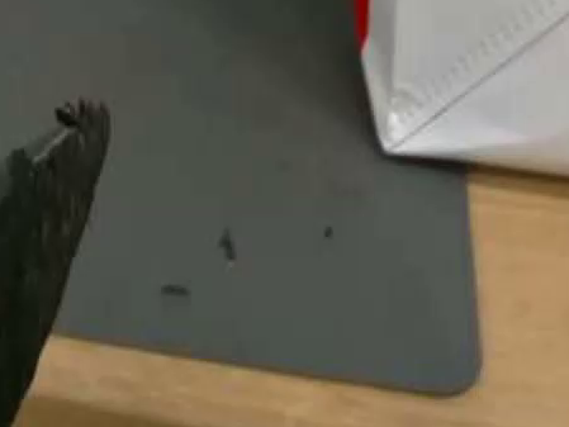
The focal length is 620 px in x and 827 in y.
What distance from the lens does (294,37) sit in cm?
36.5

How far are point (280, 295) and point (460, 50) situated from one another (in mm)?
107

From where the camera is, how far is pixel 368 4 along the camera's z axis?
0.28 meters

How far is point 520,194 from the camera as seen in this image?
266 millimetres

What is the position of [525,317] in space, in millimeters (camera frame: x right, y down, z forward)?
(88, 28, 223)

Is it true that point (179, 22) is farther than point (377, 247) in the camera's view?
Yes

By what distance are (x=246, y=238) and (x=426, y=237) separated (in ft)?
0.24

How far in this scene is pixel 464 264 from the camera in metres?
0.24

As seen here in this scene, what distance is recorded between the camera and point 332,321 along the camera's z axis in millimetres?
221

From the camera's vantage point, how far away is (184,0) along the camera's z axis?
40.5cm

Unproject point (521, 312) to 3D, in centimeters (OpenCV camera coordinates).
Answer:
(8.8, 2.7, 22.5)

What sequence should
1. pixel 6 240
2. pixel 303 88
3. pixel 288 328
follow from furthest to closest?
pixel 303 88
pixel 288 328
pixel 6 240

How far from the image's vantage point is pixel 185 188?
0.27 meters

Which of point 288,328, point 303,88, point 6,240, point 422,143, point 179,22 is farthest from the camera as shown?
point 179,22

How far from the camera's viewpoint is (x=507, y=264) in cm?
24.0

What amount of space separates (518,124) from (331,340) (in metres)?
0.11

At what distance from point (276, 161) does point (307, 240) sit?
0.04 meters

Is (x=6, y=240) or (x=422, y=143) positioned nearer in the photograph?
(x=6, y=240)

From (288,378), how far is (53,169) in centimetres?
12.3

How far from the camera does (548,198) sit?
264mm

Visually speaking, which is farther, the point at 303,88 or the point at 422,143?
the point at 303,88

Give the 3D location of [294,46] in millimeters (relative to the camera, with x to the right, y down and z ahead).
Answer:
(6, -75, 357)

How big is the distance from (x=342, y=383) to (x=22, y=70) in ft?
0.78
